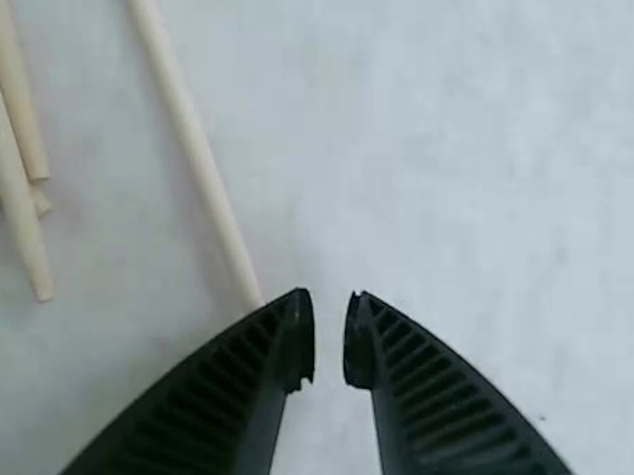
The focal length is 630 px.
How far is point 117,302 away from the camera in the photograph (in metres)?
0.15

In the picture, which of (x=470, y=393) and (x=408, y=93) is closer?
(x=470, y=393)

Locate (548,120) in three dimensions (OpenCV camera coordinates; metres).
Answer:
(0.065, -0.033, 0.173)

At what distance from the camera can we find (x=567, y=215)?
0.17m

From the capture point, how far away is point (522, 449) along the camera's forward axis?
3.59 inches

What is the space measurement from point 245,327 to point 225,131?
5.6cm

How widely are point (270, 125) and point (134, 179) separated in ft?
0.12

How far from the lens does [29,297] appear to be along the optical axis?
0.15 metres

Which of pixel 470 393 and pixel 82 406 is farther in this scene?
pixel 82 406

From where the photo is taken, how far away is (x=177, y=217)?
0.15m

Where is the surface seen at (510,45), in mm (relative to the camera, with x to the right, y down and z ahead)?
(54, -54, 172)

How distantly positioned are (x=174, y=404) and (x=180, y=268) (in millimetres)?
53

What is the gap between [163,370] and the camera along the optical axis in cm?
15.0

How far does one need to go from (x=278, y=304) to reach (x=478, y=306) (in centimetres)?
6.4

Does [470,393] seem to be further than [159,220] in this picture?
No

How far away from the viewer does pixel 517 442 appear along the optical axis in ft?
0.30

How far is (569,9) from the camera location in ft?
0.57

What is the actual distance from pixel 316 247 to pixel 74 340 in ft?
0.20

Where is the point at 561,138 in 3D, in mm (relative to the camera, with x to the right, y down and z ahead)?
(69, -28, 173)

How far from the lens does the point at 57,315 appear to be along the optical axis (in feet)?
0.48

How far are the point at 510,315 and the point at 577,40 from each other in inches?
3.18
